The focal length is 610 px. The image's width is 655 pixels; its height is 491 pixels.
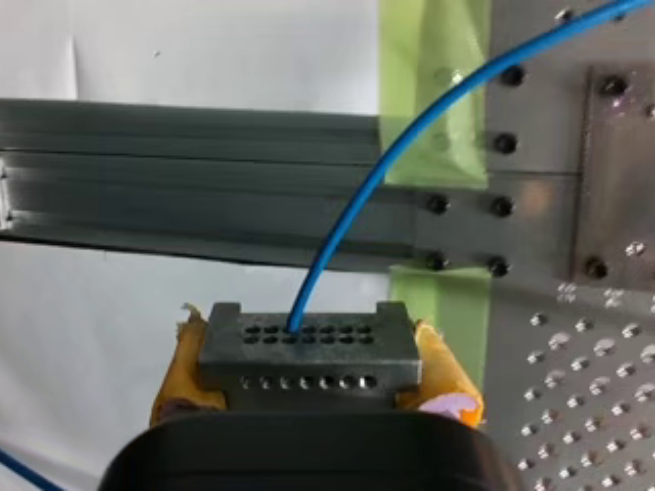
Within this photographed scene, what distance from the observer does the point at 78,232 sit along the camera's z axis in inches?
15.82

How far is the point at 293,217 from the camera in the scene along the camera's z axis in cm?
34.5

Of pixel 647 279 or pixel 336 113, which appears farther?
pixel 336 113

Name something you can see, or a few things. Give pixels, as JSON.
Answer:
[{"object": "connector", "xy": [312, 338]}, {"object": "blue cable", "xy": [353, 205]}]

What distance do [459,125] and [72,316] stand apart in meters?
0.284

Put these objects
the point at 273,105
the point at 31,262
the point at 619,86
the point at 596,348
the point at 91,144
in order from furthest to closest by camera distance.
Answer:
the point at 31,262
the point at 91,144
the point at 273,105
the point at 596,348
the point at 619,86

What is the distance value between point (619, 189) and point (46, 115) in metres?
0.328

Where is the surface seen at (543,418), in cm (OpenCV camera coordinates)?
(10.9, 8.7, 31.5)

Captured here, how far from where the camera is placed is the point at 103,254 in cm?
39.1

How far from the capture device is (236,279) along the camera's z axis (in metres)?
0.360

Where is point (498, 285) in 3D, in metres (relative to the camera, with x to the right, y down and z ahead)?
(0.084, 0.020, 0.308)

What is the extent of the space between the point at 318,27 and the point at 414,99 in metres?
0.061

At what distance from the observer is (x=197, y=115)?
34.8cm

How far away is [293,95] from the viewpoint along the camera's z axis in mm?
322

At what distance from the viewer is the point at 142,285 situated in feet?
1.266

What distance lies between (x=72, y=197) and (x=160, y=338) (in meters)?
0.108

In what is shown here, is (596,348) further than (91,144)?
No

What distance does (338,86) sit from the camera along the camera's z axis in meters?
0.312
